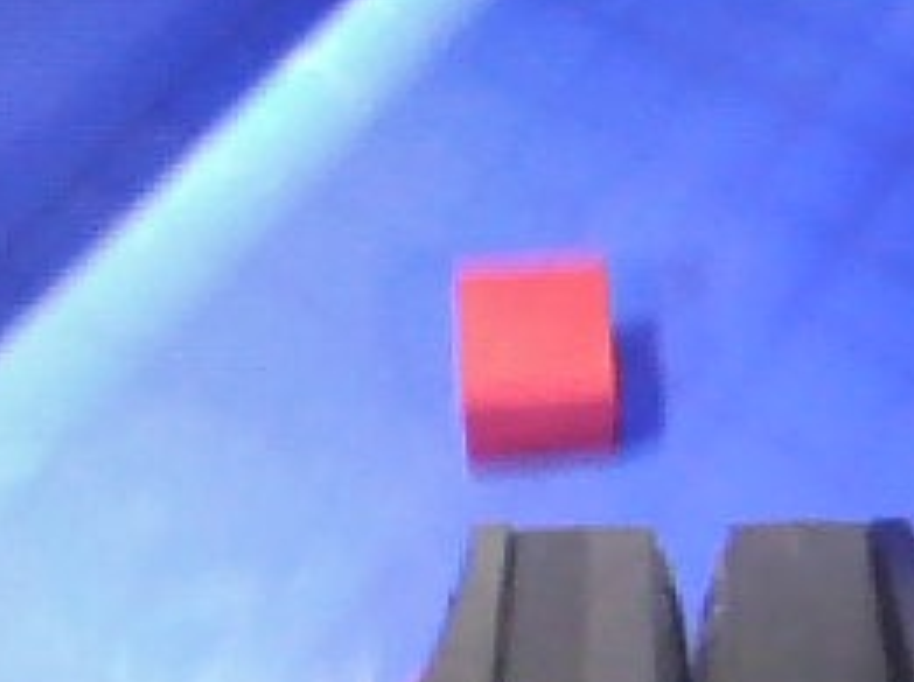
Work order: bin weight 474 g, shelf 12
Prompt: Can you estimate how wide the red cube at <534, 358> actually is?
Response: 3.8cm

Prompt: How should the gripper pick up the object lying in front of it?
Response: Open the fingers, line them up with two opposite sides of the block, and close them gently.

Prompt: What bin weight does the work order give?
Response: 474 g

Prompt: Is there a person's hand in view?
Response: No, there's no hand in the photo.

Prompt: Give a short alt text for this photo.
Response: Block in front of gripper fingers

